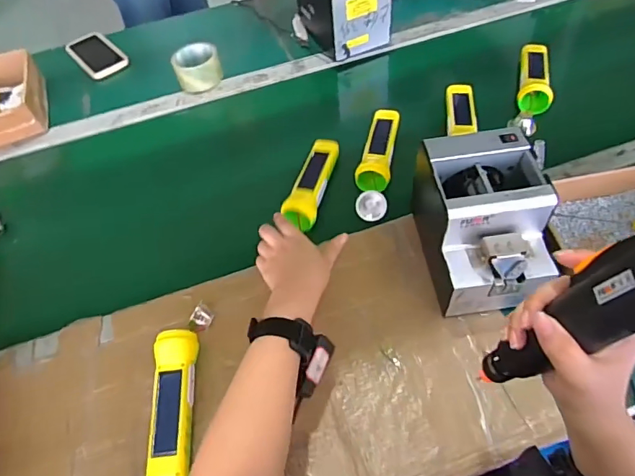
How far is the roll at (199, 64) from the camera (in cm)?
91.1
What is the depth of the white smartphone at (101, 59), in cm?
99.9
